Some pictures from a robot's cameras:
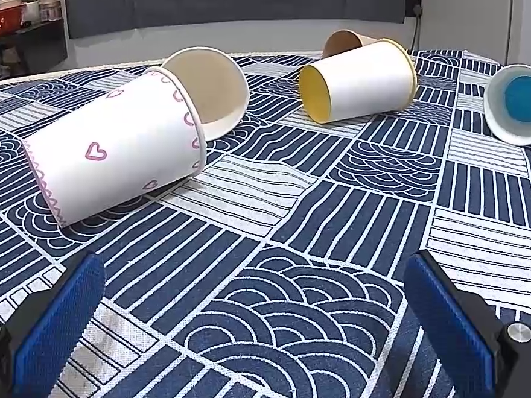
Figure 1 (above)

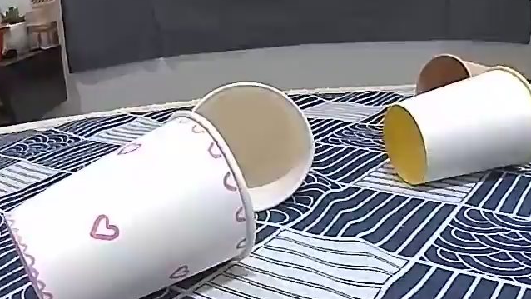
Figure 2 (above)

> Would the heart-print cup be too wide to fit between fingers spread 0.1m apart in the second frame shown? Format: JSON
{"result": false}
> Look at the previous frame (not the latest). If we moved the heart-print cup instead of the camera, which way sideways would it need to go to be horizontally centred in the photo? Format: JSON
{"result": "right"}
